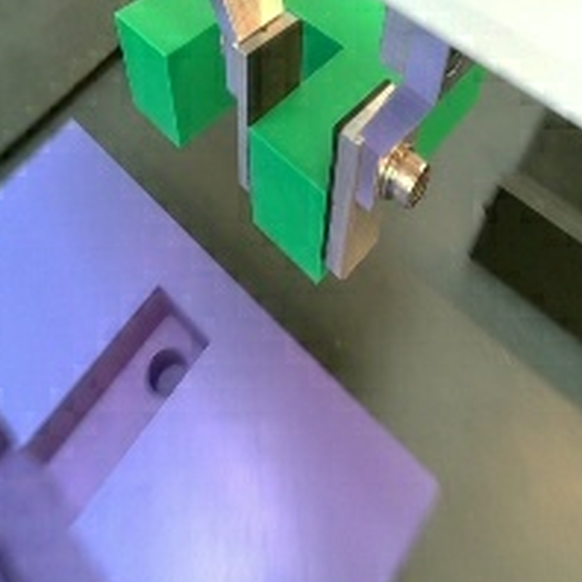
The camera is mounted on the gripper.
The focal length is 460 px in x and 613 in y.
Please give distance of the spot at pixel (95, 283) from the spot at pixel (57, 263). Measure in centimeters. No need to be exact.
Best guess: 2 cm.

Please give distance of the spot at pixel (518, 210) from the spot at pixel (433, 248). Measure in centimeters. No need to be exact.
Best guess: 5 cm.

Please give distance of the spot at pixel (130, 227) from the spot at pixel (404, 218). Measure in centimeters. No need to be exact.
Best guess: 16 cm.

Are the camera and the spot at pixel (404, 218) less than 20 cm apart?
no

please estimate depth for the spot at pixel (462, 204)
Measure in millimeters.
It's 290 mm away.

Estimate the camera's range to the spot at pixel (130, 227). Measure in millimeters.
Somewhere near 220 mm.

